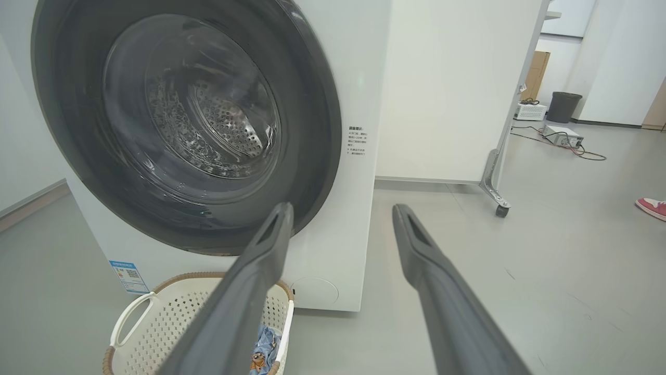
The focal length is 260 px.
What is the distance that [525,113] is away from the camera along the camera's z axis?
2.363 meters

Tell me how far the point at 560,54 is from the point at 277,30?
3.411m

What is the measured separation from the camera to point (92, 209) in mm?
480

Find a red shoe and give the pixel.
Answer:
(653,208)

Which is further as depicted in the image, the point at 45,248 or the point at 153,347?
the point at 45,248

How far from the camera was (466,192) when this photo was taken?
116.3 cm

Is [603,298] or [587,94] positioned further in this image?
[587,94]

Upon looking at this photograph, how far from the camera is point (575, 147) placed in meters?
1.728

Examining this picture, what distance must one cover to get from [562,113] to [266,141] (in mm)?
3105

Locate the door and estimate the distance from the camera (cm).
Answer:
(317, 130), 34.2 cm

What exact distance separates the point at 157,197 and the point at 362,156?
0.360m

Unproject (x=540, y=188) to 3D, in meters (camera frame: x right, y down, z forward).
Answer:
(1.010, -0.080, 1.216)

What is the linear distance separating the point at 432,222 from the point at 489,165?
369mm

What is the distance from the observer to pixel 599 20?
2.090m

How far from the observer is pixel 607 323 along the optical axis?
1.947 feet

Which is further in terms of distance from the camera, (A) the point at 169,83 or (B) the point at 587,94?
(B) the point at 587,94

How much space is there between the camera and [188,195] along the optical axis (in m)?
0.461

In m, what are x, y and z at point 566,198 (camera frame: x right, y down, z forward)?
(1.074, -0.030, 1.139)

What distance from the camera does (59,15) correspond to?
29.7 centimetres
